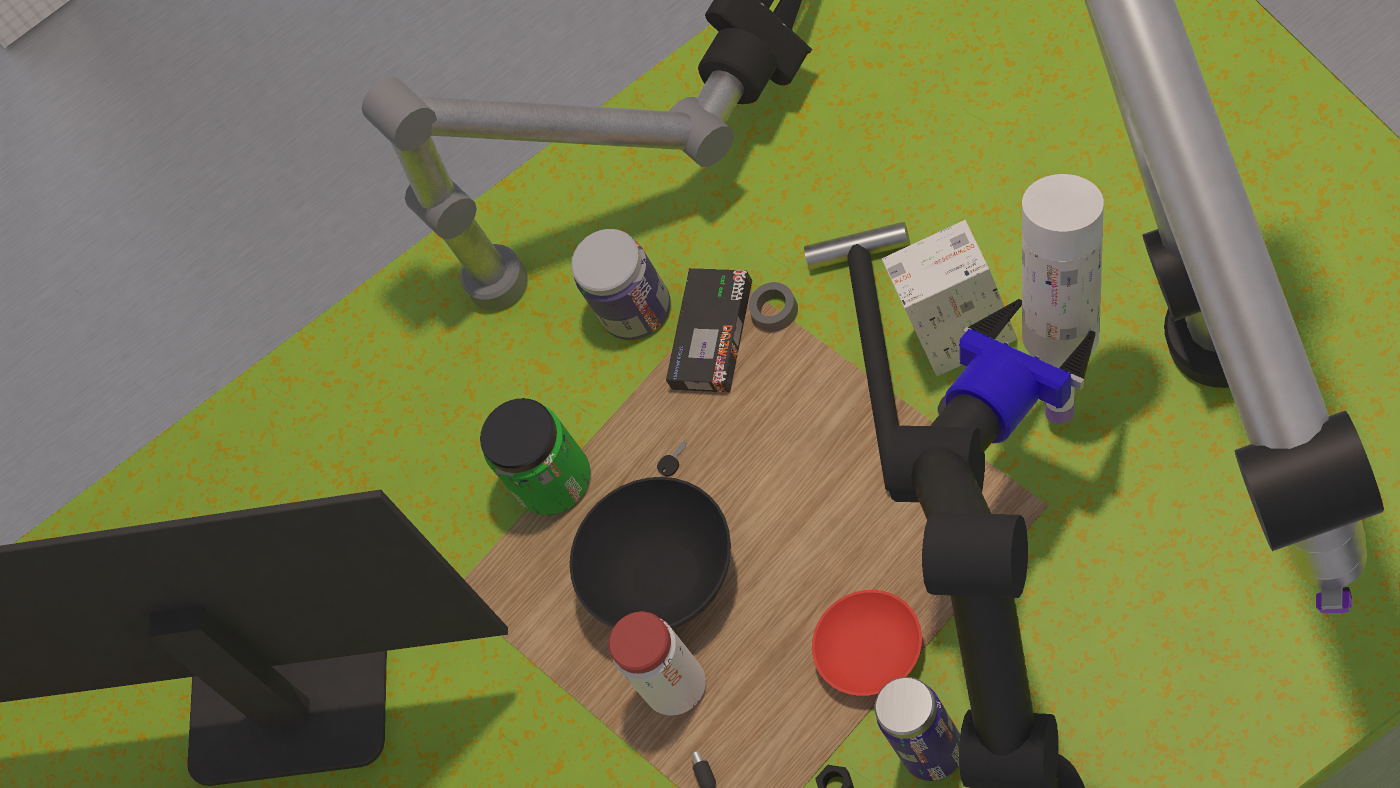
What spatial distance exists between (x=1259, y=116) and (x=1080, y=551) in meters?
0.519

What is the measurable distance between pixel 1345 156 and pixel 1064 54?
1.092ft

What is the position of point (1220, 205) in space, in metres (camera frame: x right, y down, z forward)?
(0.434, -0.157, 2.434)

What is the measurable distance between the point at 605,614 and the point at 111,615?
0.496 m

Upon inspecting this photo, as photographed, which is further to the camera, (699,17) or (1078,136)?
(699,17)

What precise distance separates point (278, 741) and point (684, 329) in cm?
61.0

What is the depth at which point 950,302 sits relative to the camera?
2923 millimetres

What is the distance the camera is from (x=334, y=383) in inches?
127.67

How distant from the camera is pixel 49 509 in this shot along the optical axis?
4.394 metres

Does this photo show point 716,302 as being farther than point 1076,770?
Yes

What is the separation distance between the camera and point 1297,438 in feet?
7.892

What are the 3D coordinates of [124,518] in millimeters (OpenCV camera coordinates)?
(-640, 138, 3243)

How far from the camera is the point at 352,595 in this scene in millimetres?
2826

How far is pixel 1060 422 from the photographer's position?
294.9 cm

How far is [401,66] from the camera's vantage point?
15.000 ft

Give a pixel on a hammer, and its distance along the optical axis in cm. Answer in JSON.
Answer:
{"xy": [868, 314], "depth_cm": 306.2}

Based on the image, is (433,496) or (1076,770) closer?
(1076,770)

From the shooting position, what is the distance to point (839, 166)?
3183 mm
